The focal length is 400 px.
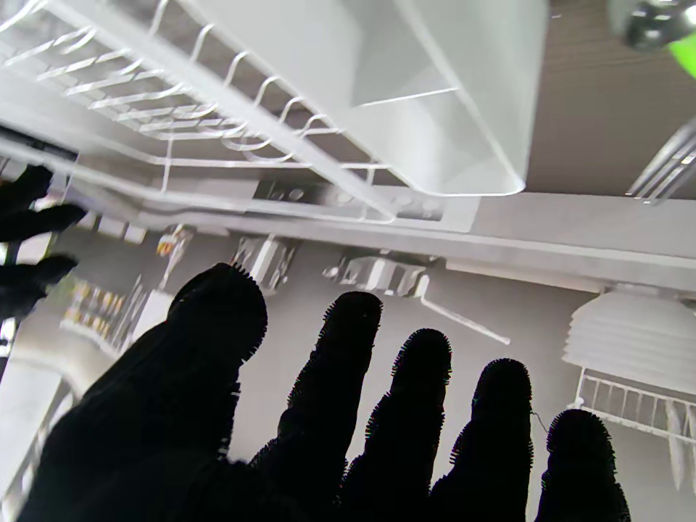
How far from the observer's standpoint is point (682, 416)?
0.989ft

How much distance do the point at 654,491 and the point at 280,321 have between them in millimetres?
443

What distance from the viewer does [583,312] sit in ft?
1.197

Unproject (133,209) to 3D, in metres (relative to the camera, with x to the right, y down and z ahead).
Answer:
(-0.502, -0.119, 0.955)

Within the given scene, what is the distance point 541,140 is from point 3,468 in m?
1.196

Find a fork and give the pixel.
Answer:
(689, 150)

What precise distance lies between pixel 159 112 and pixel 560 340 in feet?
1.609

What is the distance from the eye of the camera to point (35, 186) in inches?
13.39

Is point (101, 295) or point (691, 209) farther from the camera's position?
point (101, 295)

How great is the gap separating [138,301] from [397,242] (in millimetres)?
562

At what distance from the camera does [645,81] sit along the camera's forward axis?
0.226 metres

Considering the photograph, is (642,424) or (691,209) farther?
(691,209)

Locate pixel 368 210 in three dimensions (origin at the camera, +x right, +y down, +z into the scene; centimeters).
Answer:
(3.0, -7.0, 55.7)

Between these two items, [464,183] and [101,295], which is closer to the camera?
[464,183]

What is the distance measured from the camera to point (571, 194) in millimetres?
415

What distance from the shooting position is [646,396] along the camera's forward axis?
317 millimetres

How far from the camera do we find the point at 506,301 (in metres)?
0.408

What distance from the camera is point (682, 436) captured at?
0.976 feet
